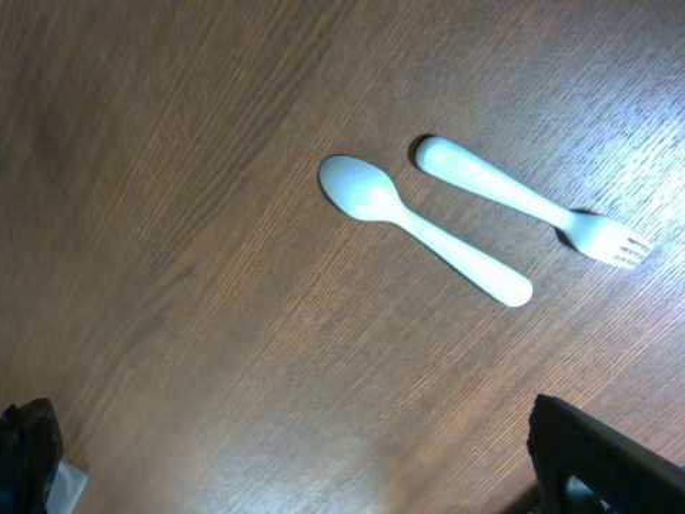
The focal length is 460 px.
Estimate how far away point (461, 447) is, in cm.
35.2
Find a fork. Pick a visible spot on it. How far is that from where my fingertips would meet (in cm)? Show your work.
Where the fingertips would meet: pixel (281, 425), depth ≈ 9.5 cm
Fork: pixel (605, 240), depth ≈ 27.7 cm
Forward = object depth - fingertip depth = 27.7 - 9.5 = 18.2 cm
Right of the fingertips ≈ 19.5 cm
Down from the fingertips ≈ -4.4 cm
Total distance = sqrt(forward^2 + right^2 + down^2) = sqrt(18.2^2 + 19.5^2 + (-4.4)^2) = 27.0 cm
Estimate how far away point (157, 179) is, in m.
0.30
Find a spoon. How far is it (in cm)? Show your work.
Location: (358, 186)
Edges: (322, 167), (531, 292)
Apparent size = sqrt((531 - 322)^2 + (292 - 167)^2) = 244 px
Actual size ≈ 15.8 cm
Distance = focal length * actual size / apparent size = 460 * 15.8 / 244 = 29.8 cm
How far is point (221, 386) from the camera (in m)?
0.35
